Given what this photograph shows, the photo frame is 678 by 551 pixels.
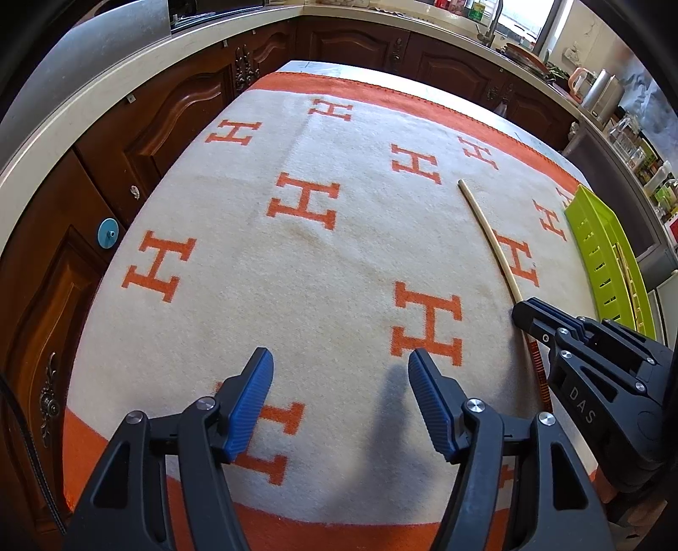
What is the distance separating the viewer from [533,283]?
170 mm

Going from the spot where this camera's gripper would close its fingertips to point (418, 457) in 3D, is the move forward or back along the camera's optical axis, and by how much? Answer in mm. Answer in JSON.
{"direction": "back", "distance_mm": 20}

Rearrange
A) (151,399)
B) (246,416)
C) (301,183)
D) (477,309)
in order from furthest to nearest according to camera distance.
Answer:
(301,183) > (477,309) > (151,399) > (246,416)

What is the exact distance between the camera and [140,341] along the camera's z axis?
0.381 feet

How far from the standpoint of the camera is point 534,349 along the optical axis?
0.460ft

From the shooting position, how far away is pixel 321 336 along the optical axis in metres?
0.133

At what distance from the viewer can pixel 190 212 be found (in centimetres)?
15.7

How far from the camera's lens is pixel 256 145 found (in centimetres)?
19.4

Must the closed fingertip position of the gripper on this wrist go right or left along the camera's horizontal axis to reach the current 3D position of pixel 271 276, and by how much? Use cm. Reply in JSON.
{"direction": "left", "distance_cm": 3.7}

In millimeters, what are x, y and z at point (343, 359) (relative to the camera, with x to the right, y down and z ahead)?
(3, 36, 129)

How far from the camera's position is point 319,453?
107 millimetres

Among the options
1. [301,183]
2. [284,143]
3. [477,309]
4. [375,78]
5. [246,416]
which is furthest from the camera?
[375,78]

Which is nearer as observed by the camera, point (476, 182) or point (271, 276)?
point (271, 276)

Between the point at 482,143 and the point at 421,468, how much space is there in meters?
0.346

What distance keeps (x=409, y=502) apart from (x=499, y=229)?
0.211 meters

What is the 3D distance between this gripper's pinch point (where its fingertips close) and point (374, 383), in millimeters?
24

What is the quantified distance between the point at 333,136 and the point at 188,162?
13.2 cm

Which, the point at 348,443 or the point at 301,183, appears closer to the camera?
the point at 348,443

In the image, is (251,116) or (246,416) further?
(251,116)

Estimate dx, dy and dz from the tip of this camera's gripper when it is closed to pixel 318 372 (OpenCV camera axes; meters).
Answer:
(-0.009, 0.007, -0.006)

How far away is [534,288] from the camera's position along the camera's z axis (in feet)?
0.549

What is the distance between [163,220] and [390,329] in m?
0.169

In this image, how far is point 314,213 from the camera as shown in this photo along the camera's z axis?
167 millimetres

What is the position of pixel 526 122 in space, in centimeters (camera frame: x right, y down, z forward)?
(71.7, -62.7, 64.3)

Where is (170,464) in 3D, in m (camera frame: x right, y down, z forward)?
(-0.087, 0.092, 0.091)

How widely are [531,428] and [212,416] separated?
10.8cm

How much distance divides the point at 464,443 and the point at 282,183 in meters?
0.185
